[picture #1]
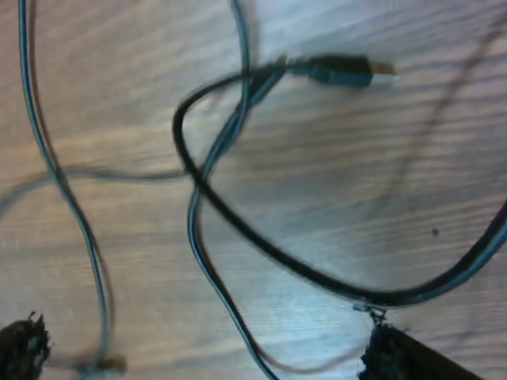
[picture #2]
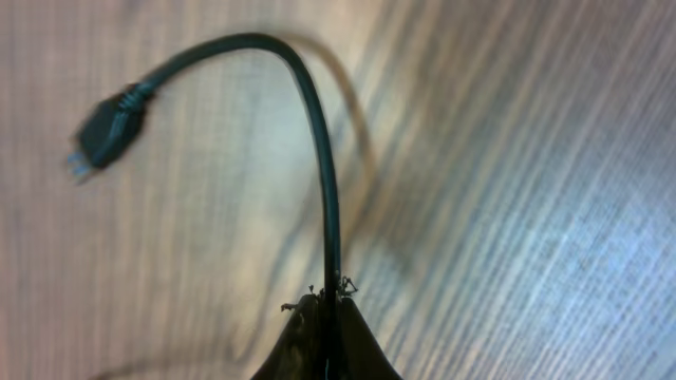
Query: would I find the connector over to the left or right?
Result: left
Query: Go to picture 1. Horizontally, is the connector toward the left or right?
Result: right
